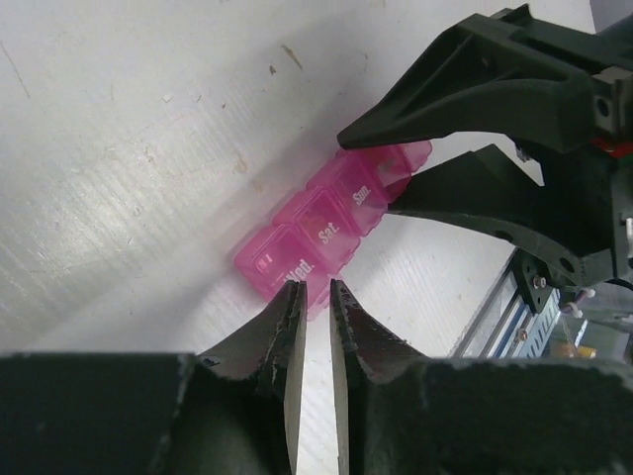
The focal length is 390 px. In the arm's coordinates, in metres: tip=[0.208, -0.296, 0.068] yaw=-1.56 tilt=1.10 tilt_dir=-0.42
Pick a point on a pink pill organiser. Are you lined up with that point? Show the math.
Pink pill organiser: pixel (317, 230)
Going straight down, the gripper lands at: (261, 284)
Gap right in the picture ≈ 0.020 m
Gap up in the picture ≈ 0.026 m
Picture right, in the arm's axes = (cos(yaw), sin(yaw)) = (cos(-1.56), sin(-1.56)) = (0.011, -1.000)
Picture up, in the arm's axes = (-sin(yaw), cos(yaw)) = (1.000, 0.011)
Move = gap right * picture right + gap up * picture up = 0.020 * (0.011, -1.000) + 0.026 * (1.000, 0.011) = (0.026, -0.020) m
New position = tip + move = (0.208, -0.296) + (0.026, -0.020) = (0.234, -0.316) m
Length of the move = sqrt(0.026^2 + (-0.020)^2) = 0.033 m
Lined up (within 0.02 m)? 0.033 >= 0.02, so no
